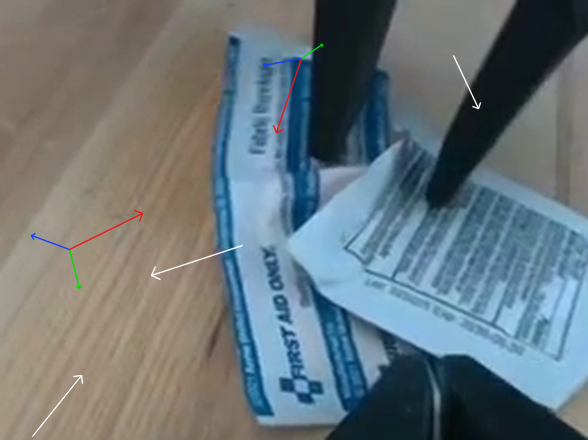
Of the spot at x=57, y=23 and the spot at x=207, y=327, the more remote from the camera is the spot at x=57, y=23.
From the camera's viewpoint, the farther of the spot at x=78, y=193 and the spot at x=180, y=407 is the spot at x=78, y=193.
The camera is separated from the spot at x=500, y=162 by 153 mm.
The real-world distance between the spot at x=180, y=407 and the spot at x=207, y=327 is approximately 14 mm.
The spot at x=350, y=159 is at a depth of 145 mm.
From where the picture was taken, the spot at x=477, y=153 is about 136 mm away.
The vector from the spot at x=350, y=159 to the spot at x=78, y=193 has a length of 51 mm.
